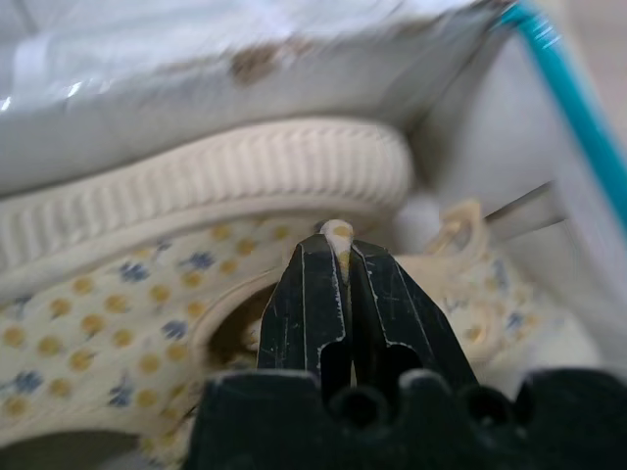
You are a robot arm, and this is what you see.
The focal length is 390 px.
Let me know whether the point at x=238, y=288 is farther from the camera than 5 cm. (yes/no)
Yes
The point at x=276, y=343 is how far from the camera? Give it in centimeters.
6.5 cm from the camera.
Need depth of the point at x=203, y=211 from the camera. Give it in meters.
0.102 m, roughly.
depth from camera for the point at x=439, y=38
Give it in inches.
About 4.6 in from the camera.
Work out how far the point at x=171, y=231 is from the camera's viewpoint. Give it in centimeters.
The depth is 10.3 cm.
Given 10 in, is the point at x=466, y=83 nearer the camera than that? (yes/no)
Yes
